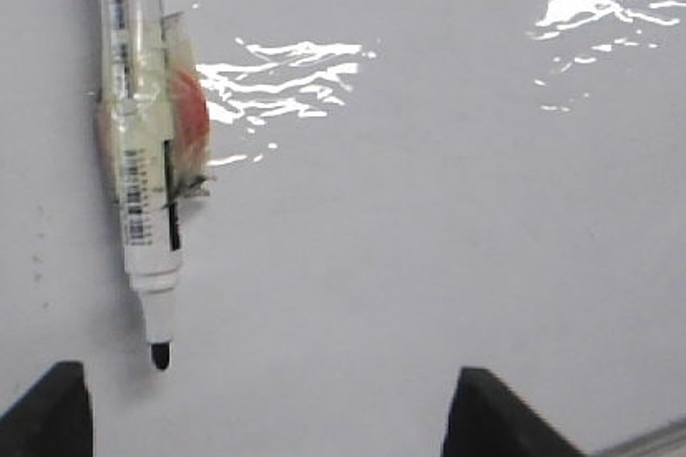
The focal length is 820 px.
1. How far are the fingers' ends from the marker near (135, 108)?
106 mm
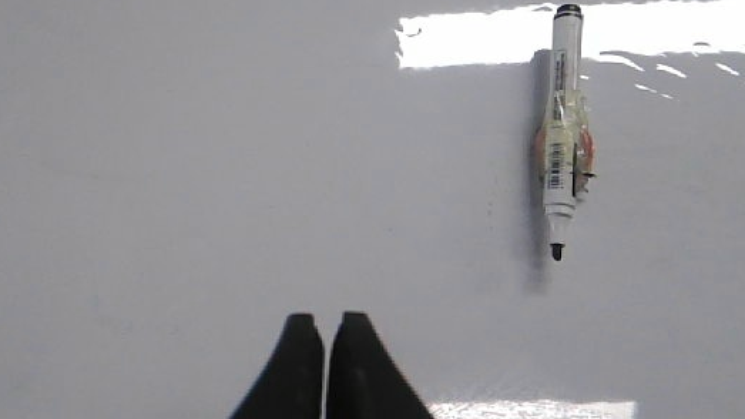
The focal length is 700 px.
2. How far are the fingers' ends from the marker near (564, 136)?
262 mm
